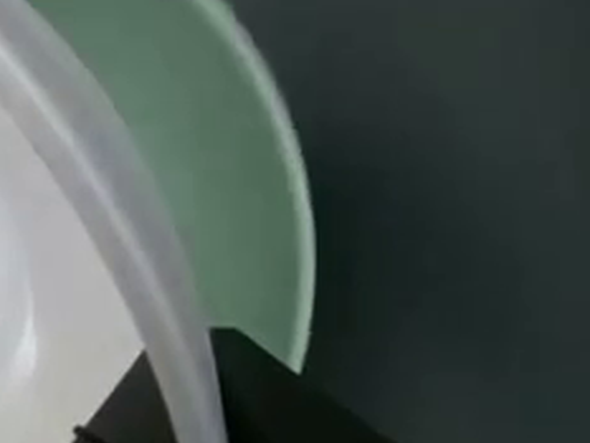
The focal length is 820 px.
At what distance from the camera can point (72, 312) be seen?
12.3 cm

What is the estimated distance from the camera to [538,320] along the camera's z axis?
0.23 meters

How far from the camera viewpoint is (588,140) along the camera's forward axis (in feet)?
0.72

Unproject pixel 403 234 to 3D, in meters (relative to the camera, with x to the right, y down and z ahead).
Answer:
(0.027, 0.003, 0.222)

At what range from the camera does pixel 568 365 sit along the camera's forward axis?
225mm

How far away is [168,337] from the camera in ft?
0.24

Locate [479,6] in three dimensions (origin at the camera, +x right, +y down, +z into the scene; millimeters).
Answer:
(45, -54, 217)

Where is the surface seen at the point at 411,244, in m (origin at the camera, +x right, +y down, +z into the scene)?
(0.029, 0.006, 0.223)

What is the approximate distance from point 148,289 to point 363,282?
0.15m

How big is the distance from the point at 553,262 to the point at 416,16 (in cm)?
7.1

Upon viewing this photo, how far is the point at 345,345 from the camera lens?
22.5 centimetres

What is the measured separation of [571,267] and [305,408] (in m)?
0.16

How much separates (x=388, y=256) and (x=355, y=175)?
0.90 inches

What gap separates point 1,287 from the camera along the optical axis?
13.0 centimetres

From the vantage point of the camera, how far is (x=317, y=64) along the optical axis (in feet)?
0.72

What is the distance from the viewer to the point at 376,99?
21.9cm
